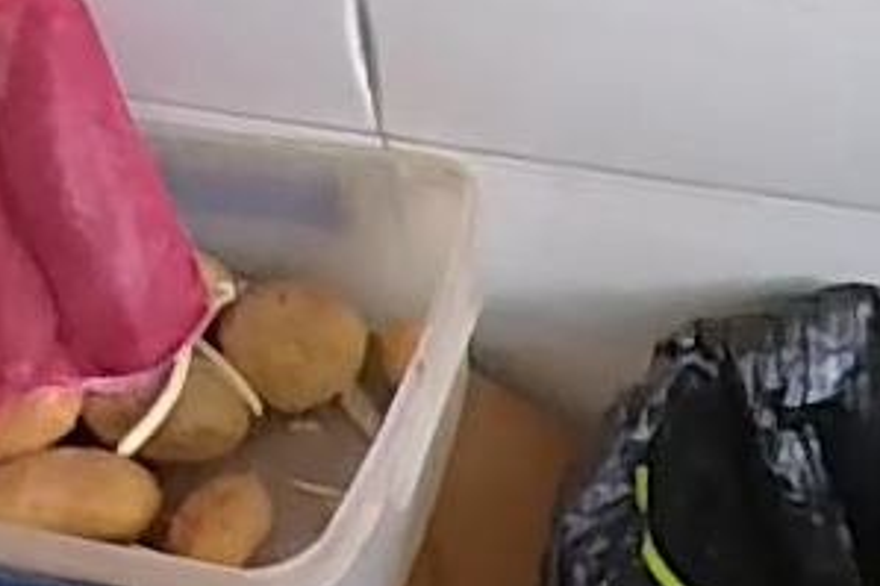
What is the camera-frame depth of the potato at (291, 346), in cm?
68.5
